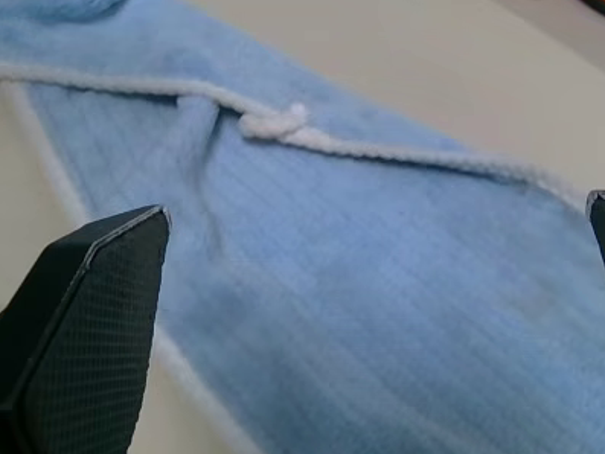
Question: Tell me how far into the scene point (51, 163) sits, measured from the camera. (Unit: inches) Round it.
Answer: about 10in

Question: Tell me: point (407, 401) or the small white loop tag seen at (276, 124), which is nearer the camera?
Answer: point (407, 401)

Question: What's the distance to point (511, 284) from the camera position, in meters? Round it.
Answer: about 0.26m

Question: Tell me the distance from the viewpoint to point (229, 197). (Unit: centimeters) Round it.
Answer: about 25cm

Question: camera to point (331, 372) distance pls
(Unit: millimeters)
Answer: about 206mm

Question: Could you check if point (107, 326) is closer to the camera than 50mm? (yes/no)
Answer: no

